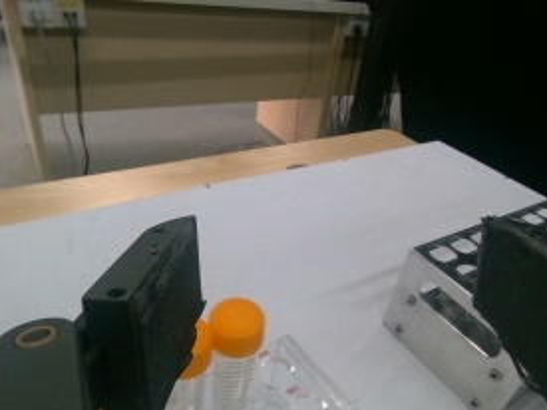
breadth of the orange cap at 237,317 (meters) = 0.018
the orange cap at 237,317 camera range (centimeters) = 15.7
